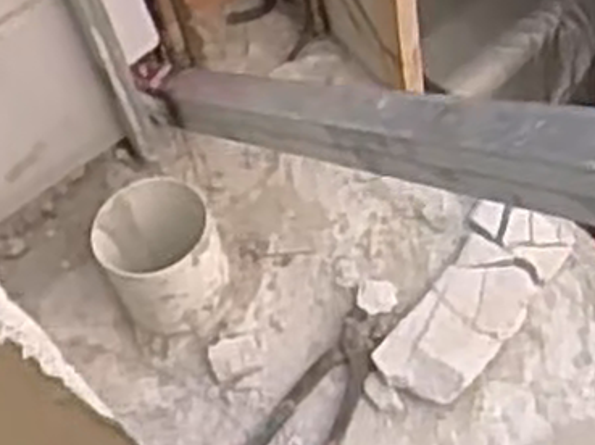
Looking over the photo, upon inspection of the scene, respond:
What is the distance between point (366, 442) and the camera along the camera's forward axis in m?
0.956

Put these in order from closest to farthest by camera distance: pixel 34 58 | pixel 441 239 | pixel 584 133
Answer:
pixel 584 133 → pixel 34 58 → pixel 441 239

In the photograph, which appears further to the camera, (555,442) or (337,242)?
(337,242)

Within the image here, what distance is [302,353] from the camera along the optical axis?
1.000 meters

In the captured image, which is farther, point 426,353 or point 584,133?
point 426,353

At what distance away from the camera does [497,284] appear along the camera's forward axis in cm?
98.7

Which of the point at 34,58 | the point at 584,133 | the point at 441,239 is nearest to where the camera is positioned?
the point at 584,133

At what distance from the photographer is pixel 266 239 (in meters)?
1.059

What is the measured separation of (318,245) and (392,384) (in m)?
0.150

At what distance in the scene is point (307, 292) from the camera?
1.030 m

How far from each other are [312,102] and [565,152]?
0.276m

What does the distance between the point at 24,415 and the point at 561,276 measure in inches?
26.76

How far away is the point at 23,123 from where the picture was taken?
0.983m

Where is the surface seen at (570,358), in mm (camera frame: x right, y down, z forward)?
(217, 109, 970)

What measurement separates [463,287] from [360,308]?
0.283 ft

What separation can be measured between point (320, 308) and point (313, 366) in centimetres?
5.3

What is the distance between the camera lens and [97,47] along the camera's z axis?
947 millimetres

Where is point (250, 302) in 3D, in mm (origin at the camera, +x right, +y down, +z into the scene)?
(-38, 66, 1023)

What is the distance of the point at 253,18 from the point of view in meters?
1.179

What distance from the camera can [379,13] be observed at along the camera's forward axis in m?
1.012

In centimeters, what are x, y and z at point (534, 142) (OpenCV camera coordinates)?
(9.9, -3.3, 50.8)

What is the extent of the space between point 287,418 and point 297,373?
4.0 cm

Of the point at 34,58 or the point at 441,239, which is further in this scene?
the point at 441,239
